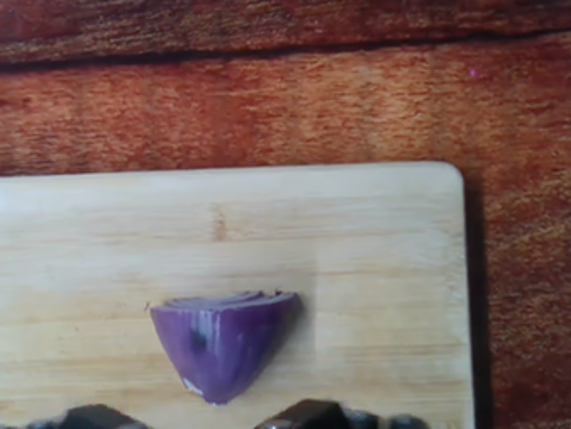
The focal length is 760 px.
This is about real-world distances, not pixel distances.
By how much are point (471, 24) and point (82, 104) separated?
0.727 feet

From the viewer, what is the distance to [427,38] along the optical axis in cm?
43.3

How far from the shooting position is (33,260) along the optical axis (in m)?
0.40

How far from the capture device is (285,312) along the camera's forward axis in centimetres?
39.9

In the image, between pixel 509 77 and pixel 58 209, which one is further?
pixel 509 77

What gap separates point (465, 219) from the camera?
435mm

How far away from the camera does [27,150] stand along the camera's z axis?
41.6cm

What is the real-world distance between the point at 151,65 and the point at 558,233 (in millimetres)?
244

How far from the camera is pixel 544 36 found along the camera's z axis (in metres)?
0.44

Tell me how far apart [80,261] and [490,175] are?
230mm

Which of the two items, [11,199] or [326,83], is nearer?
[11,199]

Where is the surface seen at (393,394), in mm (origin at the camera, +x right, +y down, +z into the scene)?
(57, 95, 415)

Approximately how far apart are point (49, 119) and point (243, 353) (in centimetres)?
16.8

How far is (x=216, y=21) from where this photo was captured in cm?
42.4

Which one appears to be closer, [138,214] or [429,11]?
[138,214]

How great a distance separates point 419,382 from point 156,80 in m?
0.22

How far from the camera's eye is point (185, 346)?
388mm

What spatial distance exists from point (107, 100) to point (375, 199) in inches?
6.18

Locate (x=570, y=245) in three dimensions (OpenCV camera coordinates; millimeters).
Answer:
(156, 17, 440)

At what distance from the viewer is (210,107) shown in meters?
0.42

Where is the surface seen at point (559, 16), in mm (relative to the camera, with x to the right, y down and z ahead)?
(151, -110, 439)
